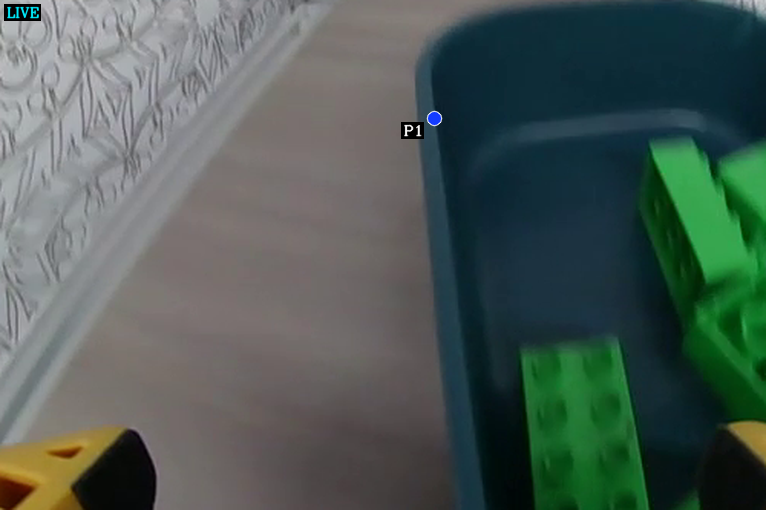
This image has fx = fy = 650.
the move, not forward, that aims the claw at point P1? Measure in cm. 0.8 to the right and 0.4 up
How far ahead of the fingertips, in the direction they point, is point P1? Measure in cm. 13.6
